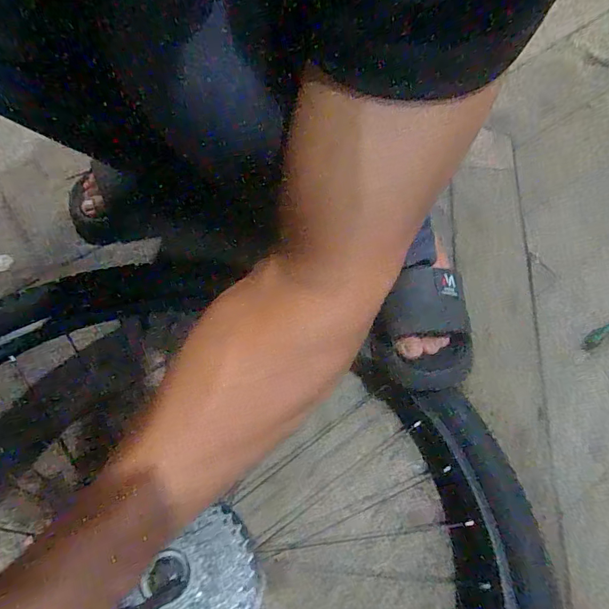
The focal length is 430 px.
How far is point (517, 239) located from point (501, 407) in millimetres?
243

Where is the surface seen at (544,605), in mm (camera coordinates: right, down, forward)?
(212, 267, 346)

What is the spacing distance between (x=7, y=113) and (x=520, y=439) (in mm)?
586

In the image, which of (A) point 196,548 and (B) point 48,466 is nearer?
(A) point 196,548

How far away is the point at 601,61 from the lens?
2.547ft

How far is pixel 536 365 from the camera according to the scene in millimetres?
511

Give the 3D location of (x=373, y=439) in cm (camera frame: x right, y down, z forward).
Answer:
(8.1, 15.9, 47.4)

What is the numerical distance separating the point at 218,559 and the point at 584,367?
469 mm

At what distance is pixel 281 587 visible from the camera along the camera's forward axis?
0.41 m

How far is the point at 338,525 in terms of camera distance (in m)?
0.44

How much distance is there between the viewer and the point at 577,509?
0.43 m

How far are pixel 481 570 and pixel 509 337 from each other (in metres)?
0.27

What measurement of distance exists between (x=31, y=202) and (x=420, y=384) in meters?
0.59

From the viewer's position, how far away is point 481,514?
0.40 meters

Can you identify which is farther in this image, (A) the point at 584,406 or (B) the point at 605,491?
(A) the point at 584,406

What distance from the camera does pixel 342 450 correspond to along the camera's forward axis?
0.47 metres

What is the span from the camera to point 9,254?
59.6 cm

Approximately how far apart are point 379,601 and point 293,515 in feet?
0.39

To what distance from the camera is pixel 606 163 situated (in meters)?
0.66

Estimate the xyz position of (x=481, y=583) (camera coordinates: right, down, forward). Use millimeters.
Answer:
(170, 269, 381)

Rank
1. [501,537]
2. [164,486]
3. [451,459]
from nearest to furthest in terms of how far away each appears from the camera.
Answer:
[164,486] < [501,537] < [451,459]

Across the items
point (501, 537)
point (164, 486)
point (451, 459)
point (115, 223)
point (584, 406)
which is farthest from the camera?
point (115, 223)

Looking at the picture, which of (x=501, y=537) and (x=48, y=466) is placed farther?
(x=48, y=466)
